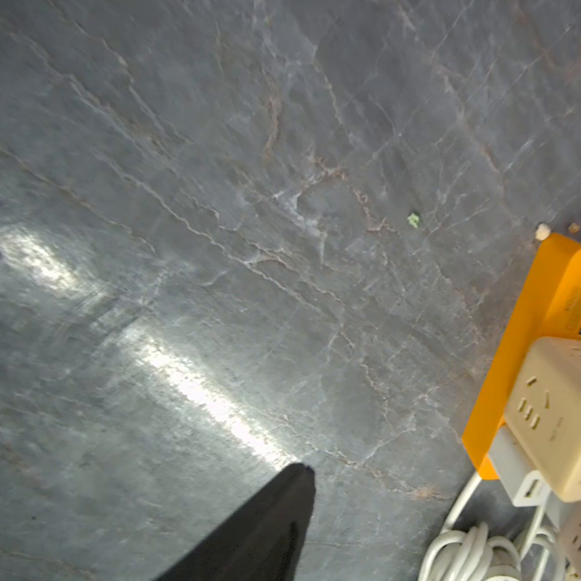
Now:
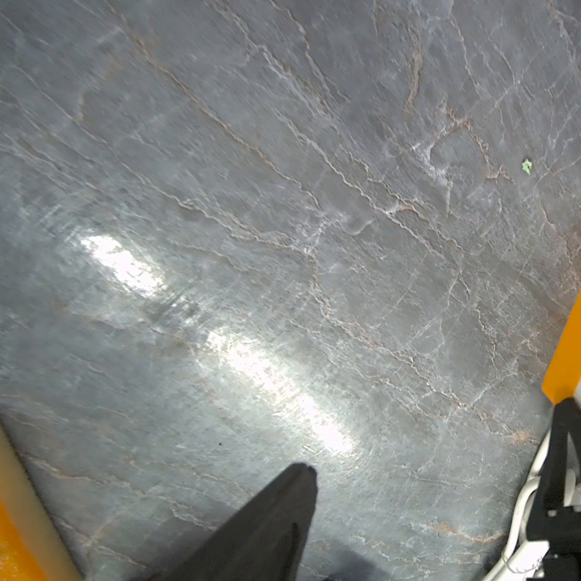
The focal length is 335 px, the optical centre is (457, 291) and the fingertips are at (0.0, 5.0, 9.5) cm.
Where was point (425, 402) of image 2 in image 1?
[306, 462]
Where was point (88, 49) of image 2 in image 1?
out of view
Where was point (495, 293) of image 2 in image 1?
[385, 348]
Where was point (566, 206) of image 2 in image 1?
[462, 261]
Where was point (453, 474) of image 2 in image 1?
[344, 535]
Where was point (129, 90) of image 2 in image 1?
out of view
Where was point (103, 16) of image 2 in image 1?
out of view
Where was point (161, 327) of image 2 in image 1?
out of view
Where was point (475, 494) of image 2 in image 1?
[373, 554]
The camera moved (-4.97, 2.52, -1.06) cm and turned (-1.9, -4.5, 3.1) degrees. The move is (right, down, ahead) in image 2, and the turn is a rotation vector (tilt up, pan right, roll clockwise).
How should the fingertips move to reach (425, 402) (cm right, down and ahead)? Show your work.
In image 1: (306, 462)
Lens distortion: small
With the camera's turn undone = (306, 462) rotated by (1.9, 4.5, -3.1) degrees = (347, 450)
Parallax in x = 347 − 425 = -78 px
Pixels from centre = 347 − 457 = -110 px
Depth = (focal length × move right − pixels from centre × move ahead) ÷ parallax = (335 × (-4.97) − (-110) × (-1.06)) ÷ (-78) = (-1664.95 − 116.6) ÷ (-78) = -1781.55 ÷ (-78) = 22.8 cm
Right of the camera ≈ -2.1 cm
Down from the camera ≈ 7.1 cm
Offset = (right, down, depth) − fingertips = (-2.1, 7.1, 22.8) − (0.0, 5.0, 9.5) = (-2.1, 2.1, 13.3) cm
Between the fingers? no
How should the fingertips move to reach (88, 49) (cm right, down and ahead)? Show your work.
In image 1: out of view, so can't triangulate
Depth ≈ 11.9 cm
Right of the camera ≈ -13.2 cm
Down from the camera ≈ -8.1 cm
Offset = (right, down, depth) − fingertips = (-13.2, -8.1, 11.9) − (0.0, 5.0, 9.5) = (-13.2, -13.1, 2.4) cm
Between the fingers? no
